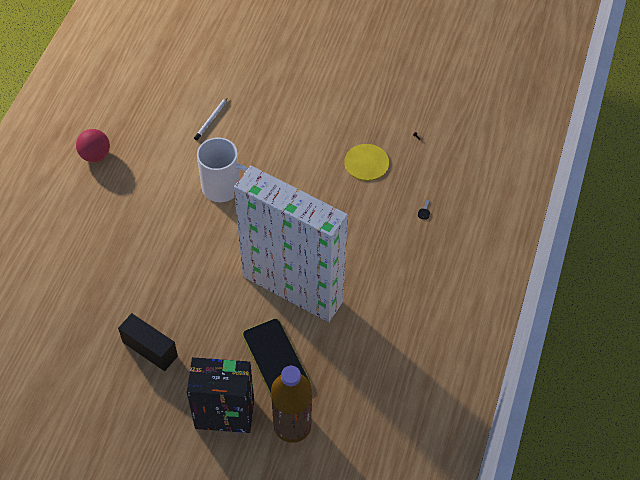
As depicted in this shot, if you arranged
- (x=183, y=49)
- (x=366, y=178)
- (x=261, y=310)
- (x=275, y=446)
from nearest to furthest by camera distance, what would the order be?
(x=275, y=446) → (x=261, y=310) → (x=366, y=178) → (x=183, y=49)

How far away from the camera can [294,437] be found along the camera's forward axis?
185.1cm

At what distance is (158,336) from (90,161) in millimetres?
443

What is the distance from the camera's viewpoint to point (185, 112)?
2257mm

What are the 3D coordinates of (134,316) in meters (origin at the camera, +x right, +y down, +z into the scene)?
(-0.330, 0.136, 1.935)

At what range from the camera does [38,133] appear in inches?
87.57

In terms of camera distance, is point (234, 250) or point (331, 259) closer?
point (331, 259)

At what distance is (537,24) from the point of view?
239.8 cm

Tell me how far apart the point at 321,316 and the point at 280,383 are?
27.6 cm

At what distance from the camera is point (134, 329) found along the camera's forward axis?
192.1 centimetres

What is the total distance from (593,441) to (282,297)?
113.0cm

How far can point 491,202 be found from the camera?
2.142m

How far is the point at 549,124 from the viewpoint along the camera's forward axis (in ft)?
7.376

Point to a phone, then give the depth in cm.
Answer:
(271, 350), 195.5 cm

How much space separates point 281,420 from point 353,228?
1.517 feet

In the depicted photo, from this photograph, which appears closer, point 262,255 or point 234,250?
point 262,255

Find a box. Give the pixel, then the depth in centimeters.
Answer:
[221,394], 175.1 centimeters

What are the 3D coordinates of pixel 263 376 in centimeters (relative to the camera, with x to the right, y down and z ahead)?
(-10.0, 24.2, 192.8)

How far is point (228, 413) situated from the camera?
1.813 m
